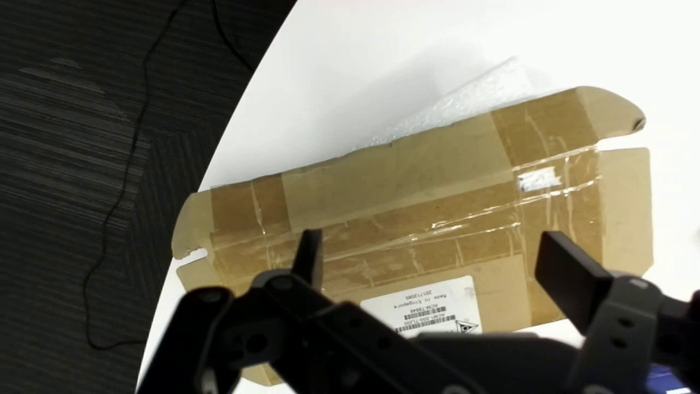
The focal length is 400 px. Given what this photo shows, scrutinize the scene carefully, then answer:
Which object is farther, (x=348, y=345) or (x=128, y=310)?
(x=128, y=310)

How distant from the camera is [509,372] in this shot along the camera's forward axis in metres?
0.084

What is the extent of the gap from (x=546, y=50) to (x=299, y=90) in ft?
0.671

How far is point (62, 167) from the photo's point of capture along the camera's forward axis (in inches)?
46.24

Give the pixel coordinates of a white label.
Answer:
[430,306]

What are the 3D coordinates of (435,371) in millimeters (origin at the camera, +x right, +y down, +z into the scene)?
(15, 32, 74)

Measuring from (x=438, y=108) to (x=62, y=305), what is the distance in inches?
51.35

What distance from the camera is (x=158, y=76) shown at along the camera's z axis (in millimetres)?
1145

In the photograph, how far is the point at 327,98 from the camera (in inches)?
13.30

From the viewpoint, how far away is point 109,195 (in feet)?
3.814

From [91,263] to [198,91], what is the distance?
23.21 inches

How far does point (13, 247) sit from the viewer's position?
3.894 feet

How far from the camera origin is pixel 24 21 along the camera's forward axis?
1178mm

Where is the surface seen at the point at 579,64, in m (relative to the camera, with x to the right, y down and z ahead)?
(0.183, -0.108, 0.324)

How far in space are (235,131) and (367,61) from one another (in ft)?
0.415

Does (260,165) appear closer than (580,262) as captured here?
No

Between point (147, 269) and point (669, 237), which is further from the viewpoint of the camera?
point (147, 269)

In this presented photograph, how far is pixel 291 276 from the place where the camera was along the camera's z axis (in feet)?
0.391
